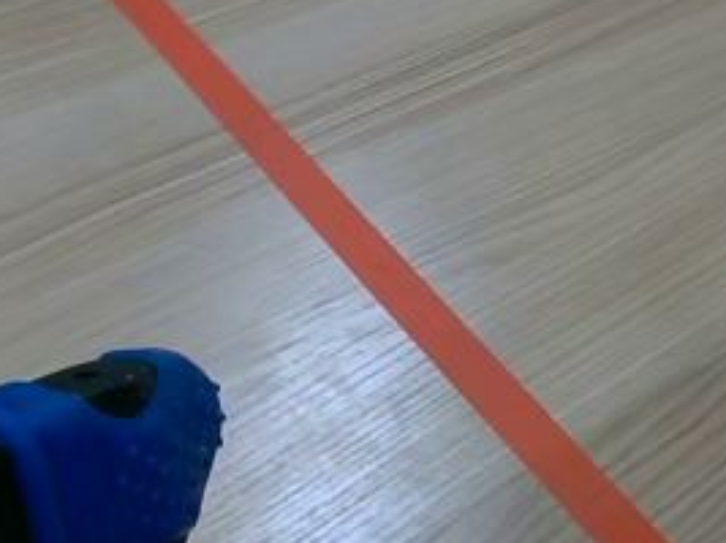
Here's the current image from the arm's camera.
Q: Less than 10 in between the lens and point <352, 297>? Yes or no?
A: no
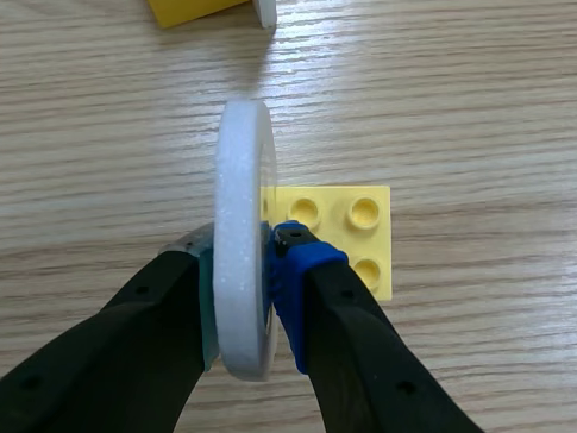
Q: Less than 3.5 in between the lens and point <463, 121>? Yes or no?
A: no
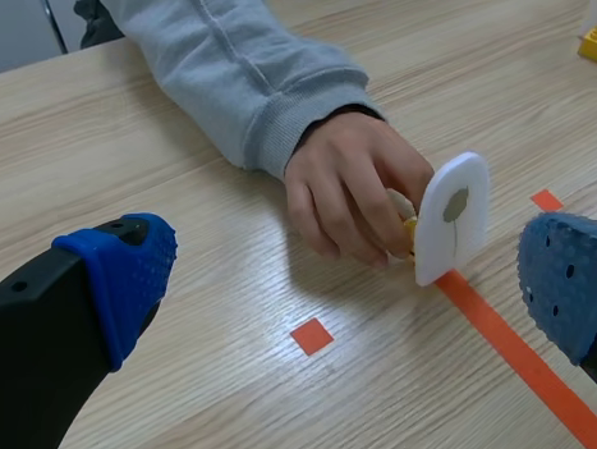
Q: Less than 8 in between the lens and point <200, 165>? Yes or no?
A: no
